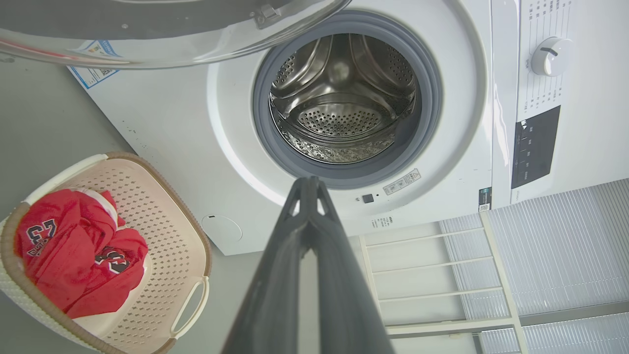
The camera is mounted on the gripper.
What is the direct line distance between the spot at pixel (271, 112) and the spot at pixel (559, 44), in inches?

It's about 18.9 inches.

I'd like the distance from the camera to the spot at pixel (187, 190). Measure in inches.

It's roughly 22.9 inches from the lens.

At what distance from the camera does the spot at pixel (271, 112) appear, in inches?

About 18.9 inches.

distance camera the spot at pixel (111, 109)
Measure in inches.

The camera is 18.8 inches from the spot at pixel (111, 109).

